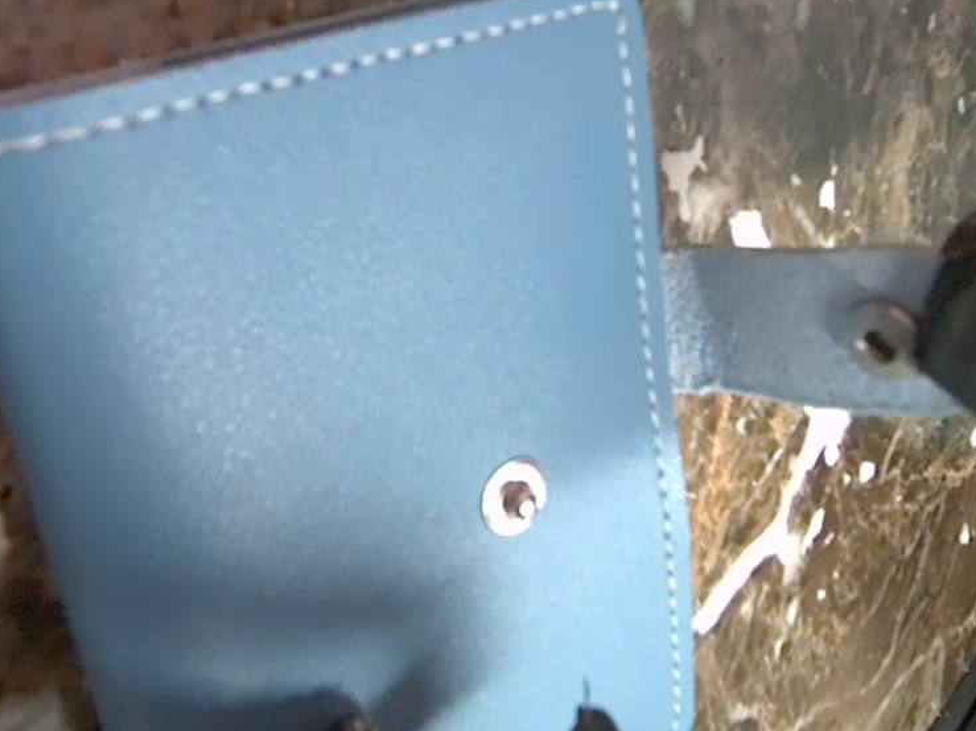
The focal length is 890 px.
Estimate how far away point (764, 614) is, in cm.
18.0
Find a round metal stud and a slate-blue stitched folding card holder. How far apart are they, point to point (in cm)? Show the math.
Round metal stud: at (510, 500), depth ≈ 10.1 cm
Slate-blue stitched folding card holder: at (318, 335), depth ≈ 8.3 cm
Difference in the image plane ≈ 2.7 cm
Depth difference = 10.1 − 8.3 = 1.8 cm
Distance = √(difference in the image plane² + depth difference²) = √(2.7² + 1.8²) = 3.2 cm
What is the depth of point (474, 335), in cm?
9.4
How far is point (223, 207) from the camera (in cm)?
7.6
